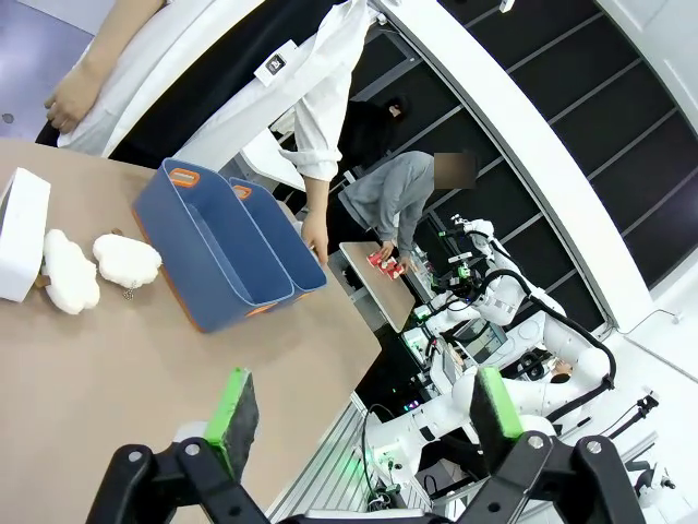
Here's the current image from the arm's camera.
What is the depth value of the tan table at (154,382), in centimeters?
approx. 41.5cm

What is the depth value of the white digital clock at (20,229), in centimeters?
approx. 27.4cm

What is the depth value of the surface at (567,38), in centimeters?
approx. 365.3cm

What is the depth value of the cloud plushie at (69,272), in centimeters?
approx. 34.6cm

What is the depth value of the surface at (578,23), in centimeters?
approx. 358.7cm

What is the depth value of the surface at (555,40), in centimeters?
approx. 369.5cm

